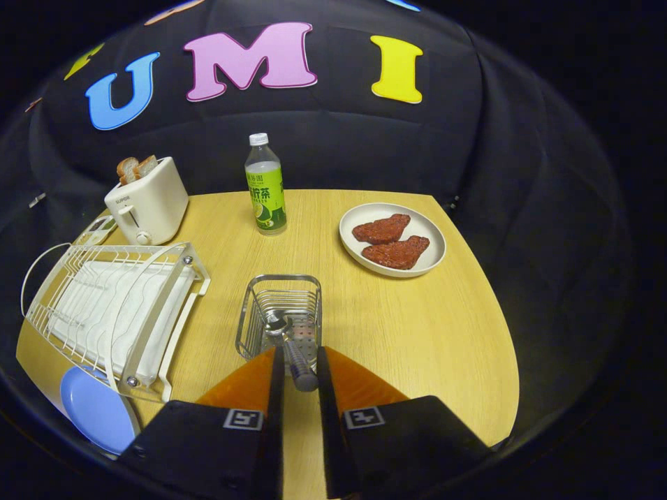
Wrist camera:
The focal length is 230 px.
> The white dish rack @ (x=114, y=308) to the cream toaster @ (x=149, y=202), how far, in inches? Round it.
They're about 9 in apart.
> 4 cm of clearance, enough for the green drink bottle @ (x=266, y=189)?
no
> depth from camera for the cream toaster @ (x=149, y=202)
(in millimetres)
Roughly 351 mm from the viewpoint.
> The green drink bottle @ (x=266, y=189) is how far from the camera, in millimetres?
Roughly 355 mm from the viewpoint.
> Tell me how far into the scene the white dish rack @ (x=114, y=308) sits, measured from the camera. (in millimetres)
That's 292 mm.
